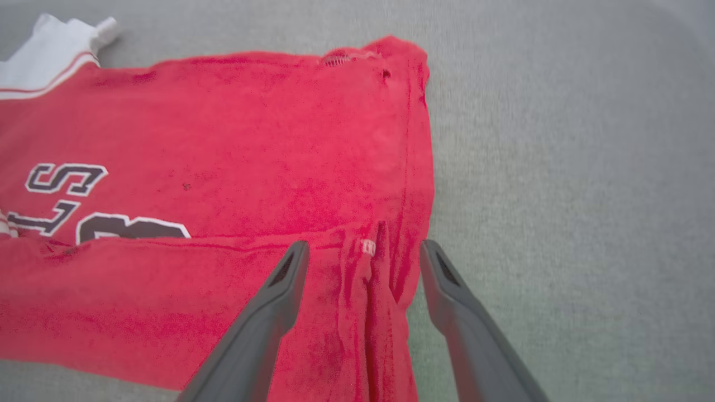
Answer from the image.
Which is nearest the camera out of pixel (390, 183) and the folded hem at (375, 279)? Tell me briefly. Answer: the folded hem at (375, 279)
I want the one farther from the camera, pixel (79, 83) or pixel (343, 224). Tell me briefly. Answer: Pixel (79, 83), by depth.
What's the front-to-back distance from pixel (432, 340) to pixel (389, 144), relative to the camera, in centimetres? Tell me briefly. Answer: The gap is 3.2 cm.
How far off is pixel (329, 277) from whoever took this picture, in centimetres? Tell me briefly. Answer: It's roughly 14.4 cm from the lens.
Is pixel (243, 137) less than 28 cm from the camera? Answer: yes
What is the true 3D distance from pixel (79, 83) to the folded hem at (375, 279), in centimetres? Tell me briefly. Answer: Close to 29.7 cm.
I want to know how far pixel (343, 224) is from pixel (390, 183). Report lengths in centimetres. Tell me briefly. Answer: Just about 3.7 cm.
